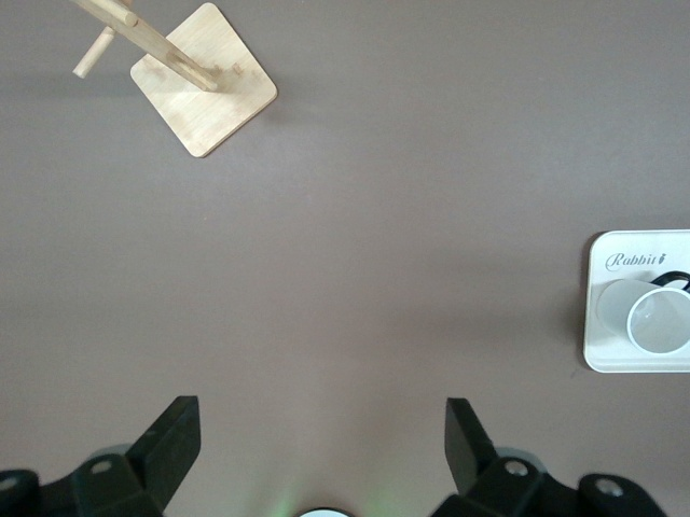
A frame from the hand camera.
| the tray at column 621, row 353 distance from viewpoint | 64.1 cm |
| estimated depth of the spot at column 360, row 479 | 69.5 cm |
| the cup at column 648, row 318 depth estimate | 63.4 cm |
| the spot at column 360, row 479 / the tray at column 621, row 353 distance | 46.3 cm |
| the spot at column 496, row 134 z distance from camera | 60.8 cm |
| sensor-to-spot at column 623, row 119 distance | 59.8 cm |
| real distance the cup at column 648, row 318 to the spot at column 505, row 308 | 21.8 cm |
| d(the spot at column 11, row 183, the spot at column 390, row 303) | 62.0 cm |
